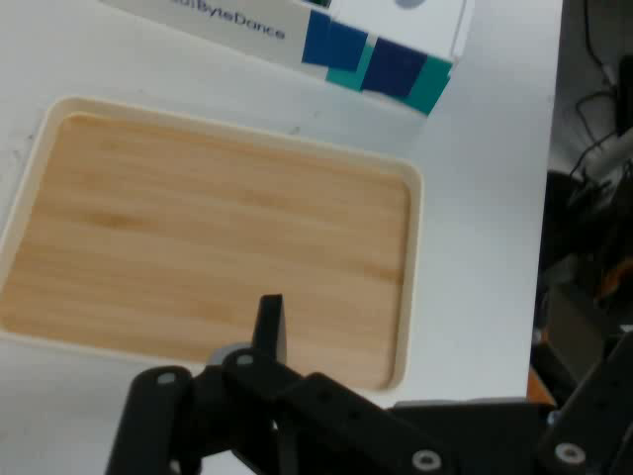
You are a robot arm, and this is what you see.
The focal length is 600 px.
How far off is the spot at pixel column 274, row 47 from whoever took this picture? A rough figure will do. 20 in
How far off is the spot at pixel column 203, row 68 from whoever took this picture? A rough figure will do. 20 in
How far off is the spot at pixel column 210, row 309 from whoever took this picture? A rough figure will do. 18 in
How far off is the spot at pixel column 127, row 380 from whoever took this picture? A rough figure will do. 17 in
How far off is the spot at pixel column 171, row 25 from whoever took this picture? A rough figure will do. 20 in
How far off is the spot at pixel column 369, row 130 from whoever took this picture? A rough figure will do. 20 in
